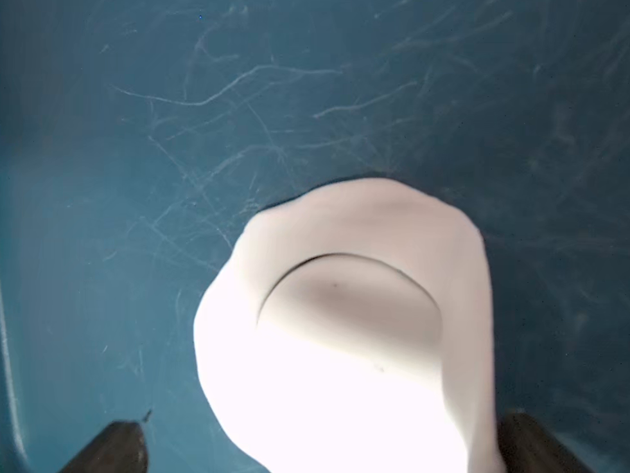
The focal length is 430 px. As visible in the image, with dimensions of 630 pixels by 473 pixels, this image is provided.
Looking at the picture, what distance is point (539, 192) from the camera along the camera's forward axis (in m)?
0.098

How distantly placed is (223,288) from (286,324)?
1.00 inches

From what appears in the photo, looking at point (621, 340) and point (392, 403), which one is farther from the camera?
point (392, 403)

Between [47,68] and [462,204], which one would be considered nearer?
[462,204]

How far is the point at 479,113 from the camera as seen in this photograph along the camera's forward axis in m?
0.101

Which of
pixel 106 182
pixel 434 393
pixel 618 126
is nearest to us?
pixel 618 126

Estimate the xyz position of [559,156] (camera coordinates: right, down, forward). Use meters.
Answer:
(0.054, -0.017, 0.095)

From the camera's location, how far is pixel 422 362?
4.51 inches

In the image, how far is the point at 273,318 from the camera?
133 millimetres

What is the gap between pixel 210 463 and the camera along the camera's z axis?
0.165 m

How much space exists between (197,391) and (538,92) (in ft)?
0.461

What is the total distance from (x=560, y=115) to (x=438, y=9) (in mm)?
36

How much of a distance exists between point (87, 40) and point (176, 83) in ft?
0.158

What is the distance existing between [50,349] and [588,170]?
0.220 m

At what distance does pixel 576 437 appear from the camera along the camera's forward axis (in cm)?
10.4

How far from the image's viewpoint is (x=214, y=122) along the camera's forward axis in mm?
136

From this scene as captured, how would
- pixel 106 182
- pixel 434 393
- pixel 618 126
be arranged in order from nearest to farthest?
pixel 618 126 < pixel 434 393 < pixel 106 182

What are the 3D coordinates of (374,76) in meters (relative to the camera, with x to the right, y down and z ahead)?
(0.016, -0.039, 0.110)

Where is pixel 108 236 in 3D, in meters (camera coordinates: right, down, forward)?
(-0.080, 0.000, 0.168)

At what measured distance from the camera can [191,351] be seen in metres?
0.158

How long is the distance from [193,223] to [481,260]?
9.2 centimetres

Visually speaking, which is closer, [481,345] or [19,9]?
[481,345]

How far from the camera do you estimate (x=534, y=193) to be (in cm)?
9.8
